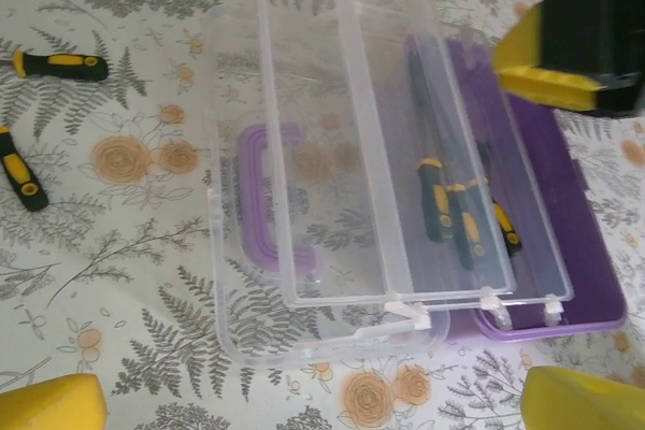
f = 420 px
<question>If this image were split down the middle into two tiles, which tile would lack the screwdriver seen at (23,178), left or right?</question>
<answer>right</answer>
<question>If the image is given a quarter turn clockwise, would the purple handle seen at (252,143) end up above or below the screwdriver seen at (23,178)?</question>
<answer>below</answer>
